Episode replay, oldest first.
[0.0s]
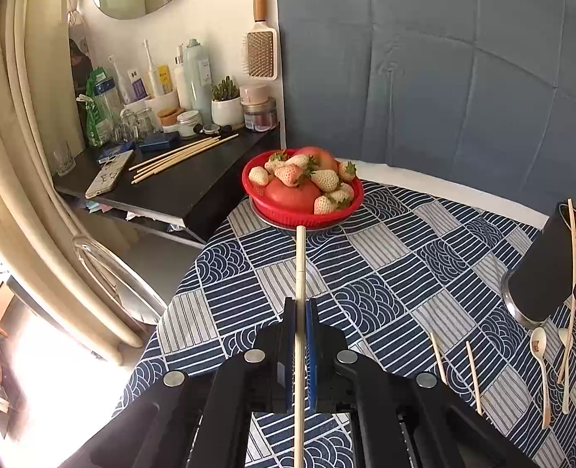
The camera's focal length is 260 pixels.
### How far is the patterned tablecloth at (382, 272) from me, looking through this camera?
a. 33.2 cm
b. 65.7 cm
a.

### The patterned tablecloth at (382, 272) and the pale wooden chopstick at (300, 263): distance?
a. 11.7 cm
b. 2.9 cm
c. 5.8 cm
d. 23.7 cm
d.

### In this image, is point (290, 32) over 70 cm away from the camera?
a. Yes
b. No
b.

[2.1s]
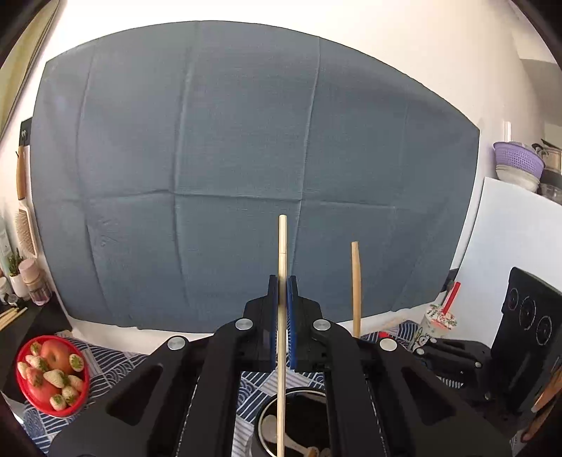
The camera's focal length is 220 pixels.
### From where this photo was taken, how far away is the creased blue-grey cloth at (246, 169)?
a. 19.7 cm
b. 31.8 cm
b.

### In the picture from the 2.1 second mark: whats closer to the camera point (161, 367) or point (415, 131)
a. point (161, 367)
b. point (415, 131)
a.

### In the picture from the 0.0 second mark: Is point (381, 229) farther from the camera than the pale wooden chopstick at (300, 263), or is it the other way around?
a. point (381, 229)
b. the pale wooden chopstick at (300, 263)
a.

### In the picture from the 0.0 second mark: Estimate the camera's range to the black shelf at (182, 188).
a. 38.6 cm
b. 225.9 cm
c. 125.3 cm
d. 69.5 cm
a.

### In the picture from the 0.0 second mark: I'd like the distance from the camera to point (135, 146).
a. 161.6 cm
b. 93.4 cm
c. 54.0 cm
c.

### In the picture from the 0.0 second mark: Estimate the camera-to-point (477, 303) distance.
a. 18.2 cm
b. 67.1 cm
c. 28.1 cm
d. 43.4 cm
c.

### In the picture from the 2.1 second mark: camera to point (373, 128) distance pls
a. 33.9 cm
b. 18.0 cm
a.

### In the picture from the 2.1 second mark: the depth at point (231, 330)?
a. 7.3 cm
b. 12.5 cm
a.

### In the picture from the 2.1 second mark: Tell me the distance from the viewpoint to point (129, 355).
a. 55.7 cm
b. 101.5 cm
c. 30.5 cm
c.

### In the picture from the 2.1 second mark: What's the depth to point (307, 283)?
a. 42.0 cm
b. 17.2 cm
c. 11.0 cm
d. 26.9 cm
a.

